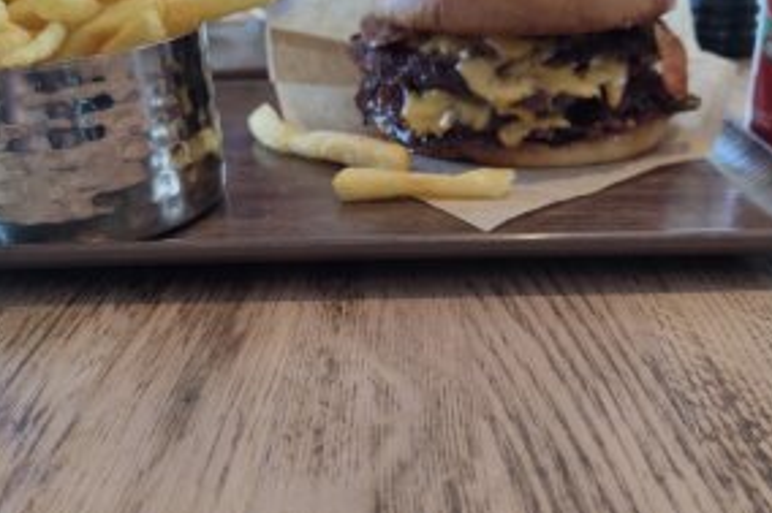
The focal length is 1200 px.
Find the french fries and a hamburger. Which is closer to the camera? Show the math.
French fries: at (419, 185), depth ≈ 35.7 cm
Hamburger: at (523, 44), depth ≈ 41.0 cm
Compare the depths: 35.7 < 41.0
Closer: french fries
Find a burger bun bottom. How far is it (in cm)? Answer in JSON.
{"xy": [558, 153], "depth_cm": 39.7}
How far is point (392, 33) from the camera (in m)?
0.43
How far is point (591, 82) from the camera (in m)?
0.40
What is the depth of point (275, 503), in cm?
24.2
